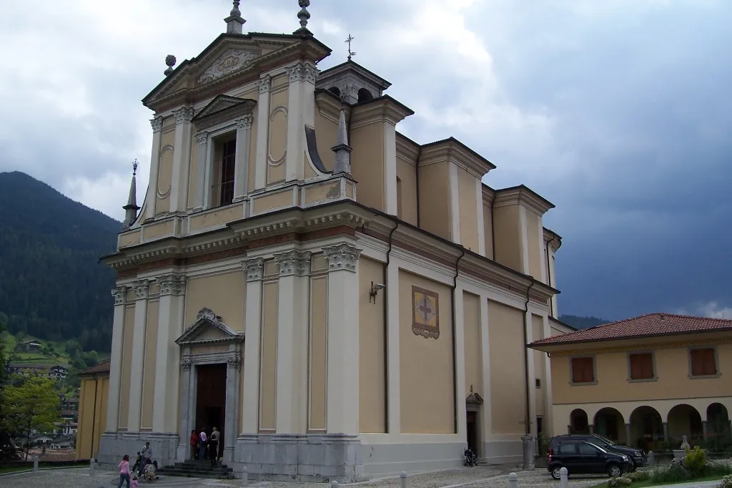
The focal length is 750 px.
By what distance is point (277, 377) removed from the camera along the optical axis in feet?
79.5

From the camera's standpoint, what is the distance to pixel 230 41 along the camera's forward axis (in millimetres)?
29391

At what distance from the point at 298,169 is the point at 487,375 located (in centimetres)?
1221

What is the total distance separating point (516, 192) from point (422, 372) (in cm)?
1354

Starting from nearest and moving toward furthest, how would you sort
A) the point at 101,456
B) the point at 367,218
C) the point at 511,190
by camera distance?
the point at 367,218
the point at 101,456
the point at 511,190

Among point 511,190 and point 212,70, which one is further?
point 511,190

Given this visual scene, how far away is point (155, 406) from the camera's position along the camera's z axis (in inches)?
1104

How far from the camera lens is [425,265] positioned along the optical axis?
28109 mm

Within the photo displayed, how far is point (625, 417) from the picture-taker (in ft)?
93.6

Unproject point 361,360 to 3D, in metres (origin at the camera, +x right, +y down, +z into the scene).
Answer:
(-0.15, 3.78, 24.08)

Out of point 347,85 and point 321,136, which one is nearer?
point 321,136

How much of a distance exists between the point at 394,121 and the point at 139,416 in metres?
15.0

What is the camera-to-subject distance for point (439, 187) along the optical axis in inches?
1240

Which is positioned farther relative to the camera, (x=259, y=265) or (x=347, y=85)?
(x=347, y=85)

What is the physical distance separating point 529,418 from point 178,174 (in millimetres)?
19035

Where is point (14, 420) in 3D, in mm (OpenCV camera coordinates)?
(-19886, 9974, 42188)

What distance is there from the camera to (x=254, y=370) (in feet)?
81.8

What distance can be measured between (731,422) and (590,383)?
524 cm

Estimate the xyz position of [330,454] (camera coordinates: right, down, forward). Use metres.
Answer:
(-1.07, 6.34, 22.53)

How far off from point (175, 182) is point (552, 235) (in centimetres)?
2500

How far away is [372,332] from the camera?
24.8 meters

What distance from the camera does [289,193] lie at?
25.6 meters

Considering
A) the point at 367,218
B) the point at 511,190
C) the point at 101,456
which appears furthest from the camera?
the point at 511,190
